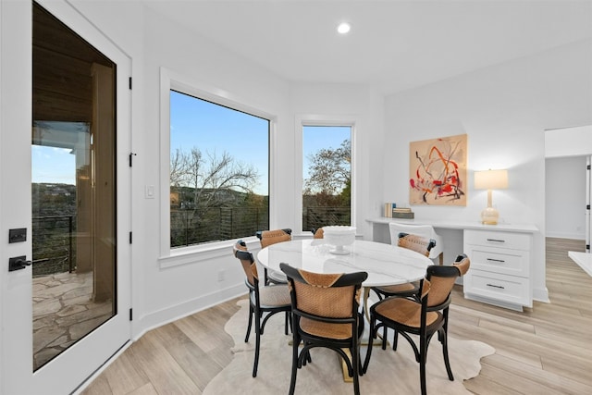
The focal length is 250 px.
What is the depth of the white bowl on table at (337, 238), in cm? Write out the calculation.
Opposite edges: (323, 238), (355, 238)
Real span ≈ 24.8 cm
Span in the image = 355 - 323 = 32 px
Depth = focal length · real span / span in the image = 250 · 24.8 / 32 = 193.8 cm
